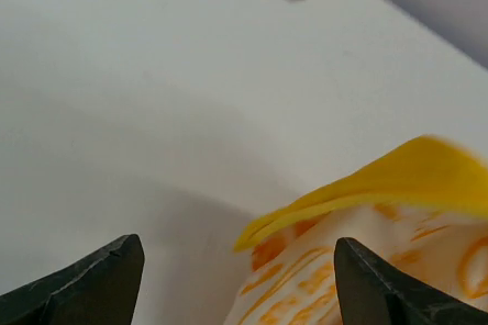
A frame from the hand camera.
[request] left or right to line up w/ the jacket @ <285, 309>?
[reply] Right.
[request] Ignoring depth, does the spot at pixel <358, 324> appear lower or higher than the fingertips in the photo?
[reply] Lower.
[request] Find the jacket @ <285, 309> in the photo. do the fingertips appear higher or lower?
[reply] Higher.
